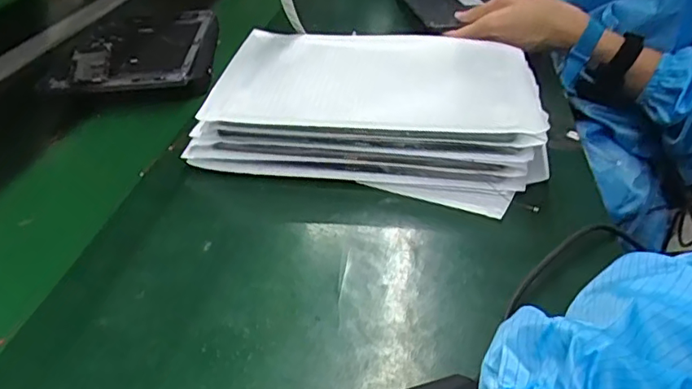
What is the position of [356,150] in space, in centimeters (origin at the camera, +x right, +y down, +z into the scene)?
(0.9, -3.6, 46.1)

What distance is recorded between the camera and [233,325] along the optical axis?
355 mm

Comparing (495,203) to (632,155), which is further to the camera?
(632,155)

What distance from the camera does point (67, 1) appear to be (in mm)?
1022

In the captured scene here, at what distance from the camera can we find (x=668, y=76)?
1.878ft

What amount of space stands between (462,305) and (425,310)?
1.01 inches

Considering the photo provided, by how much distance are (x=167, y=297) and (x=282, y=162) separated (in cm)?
15.4

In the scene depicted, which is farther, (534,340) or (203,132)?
(203,132)

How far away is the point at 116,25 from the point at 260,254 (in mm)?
532

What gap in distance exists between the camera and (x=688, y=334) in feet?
0.812

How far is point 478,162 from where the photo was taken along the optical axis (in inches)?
17.62

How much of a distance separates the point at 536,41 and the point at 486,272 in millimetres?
353

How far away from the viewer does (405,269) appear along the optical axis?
388 millimetres

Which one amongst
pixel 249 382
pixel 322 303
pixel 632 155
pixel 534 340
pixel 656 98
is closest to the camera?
pixel 534 340

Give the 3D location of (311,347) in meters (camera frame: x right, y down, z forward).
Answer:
(-0.021, 0.093, 0.340)

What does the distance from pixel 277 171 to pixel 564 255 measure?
23.7cm

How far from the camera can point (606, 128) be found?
66.9 cm

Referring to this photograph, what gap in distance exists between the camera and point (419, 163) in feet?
1.497

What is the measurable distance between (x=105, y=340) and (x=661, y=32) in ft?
2.024

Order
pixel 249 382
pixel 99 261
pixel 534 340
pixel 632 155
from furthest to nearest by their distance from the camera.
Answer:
pixel 632 155
pixel 99 261
pixel 249 382
pixel 534 340

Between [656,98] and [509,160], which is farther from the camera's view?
[656,98]

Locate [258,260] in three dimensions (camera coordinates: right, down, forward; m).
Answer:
(-0.062, 0.047, 0.398)

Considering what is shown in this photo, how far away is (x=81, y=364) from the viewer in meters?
0.332
